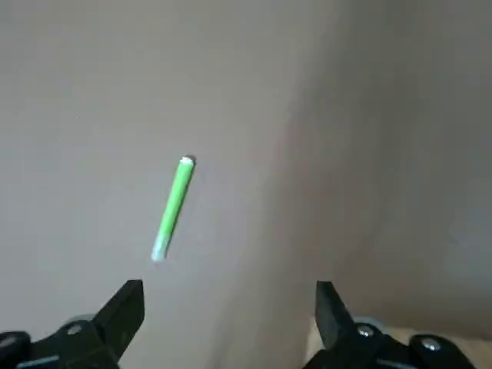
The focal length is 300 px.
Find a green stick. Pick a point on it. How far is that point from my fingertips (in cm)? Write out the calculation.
Where the fingertips would meet: at (231, 285), depth ≈ 15.6 cm
Green stick: at (173, 207), depth ≈ 33.9 cm
Forward = object depth − fingertip depth = 33.9 − 15.6 = 18.3 cm
Right of the fingertips ≈ -7.6 cm
Down from the fingertips ≈ -3.0 cm
Straight-line distance = √(forward² + right² + down²) = √(18.3² + (-7.6)² + (-3.0)²) = 20.0 cm
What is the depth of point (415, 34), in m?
0.299
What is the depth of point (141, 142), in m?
0.341
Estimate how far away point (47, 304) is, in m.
0.375
